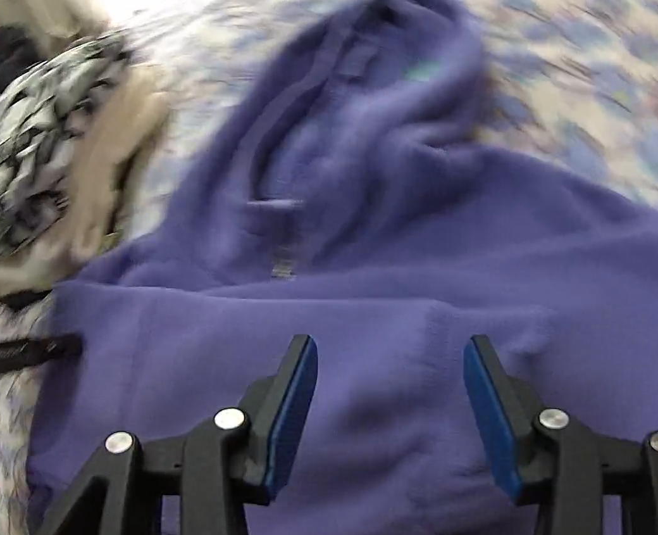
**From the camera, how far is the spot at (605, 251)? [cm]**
Around 16.9 cm

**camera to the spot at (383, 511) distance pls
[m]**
Around 0.148 m

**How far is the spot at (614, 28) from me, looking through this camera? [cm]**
Around 24.7 cm

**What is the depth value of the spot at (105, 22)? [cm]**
Around 98.6 cm

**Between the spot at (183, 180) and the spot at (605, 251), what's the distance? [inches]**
Around 12.0 in

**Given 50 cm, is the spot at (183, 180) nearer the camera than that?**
Yes

